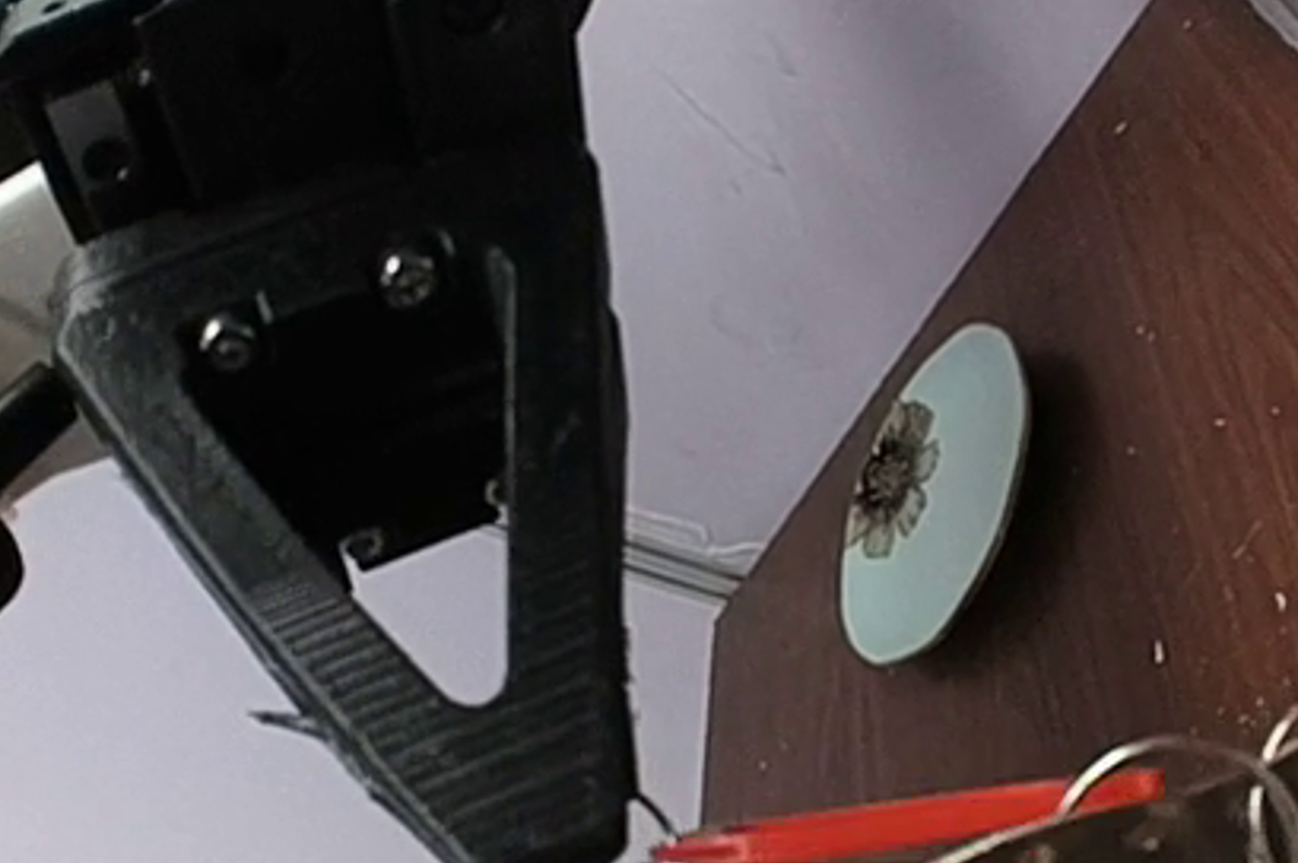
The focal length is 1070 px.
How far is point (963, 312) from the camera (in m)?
0.673
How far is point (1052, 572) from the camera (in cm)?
48.6
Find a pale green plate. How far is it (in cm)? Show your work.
Position in the image: (934, 496)
Edges: (879, 664), (993, 324)
Apparent span = √((993 - 879)² + (664 - 324)²) = 359 px
Actual span ≈ 19.8 cm
Depth = focal length × actual span / apparent span = 1070 × 19.8 / 359 = 59.0 cm
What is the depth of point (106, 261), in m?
0.102
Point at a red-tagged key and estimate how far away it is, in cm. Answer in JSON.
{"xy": [887, 832], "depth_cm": 9.0}
